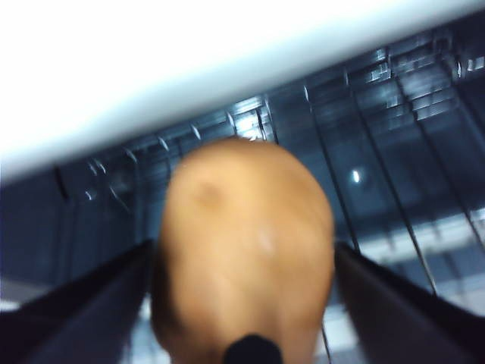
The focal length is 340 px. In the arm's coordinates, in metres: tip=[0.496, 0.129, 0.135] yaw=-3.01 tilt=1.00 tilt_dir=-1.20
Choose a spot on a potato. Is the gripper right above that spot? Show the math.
Potato: at (246, 254)
Going straight down, the gripper lands at: (248, 246)
Error right in the picture: about 0.013 m
Error up in the picture: about -0.018 m
Picture right, in the arm's axes = (cos(yaw), sin(yaw)) = (cos(-3.01), sin(-3.01)) = (-0.991, -0.131)
Picture up, in the arm's axes = (-sin(yaw), cos(yaw)) = (0.131, -0.991)
Move = error right * picture right + error up * picture up = 0.013 * (-0.991, -0.131) + (-0.018) * (0.131, -0.991) = (-0.015, 0.016) m
Goal = tip + move = (0.496, 0.129) + (-0.015, 0.016) = (0.481, 0.145) m
Distance to move = sqrt((-0.015)^2 + 0.016^2) = 0.022 m
Lined up (within 0.02 m)? 0.022 >= 0.02, so no
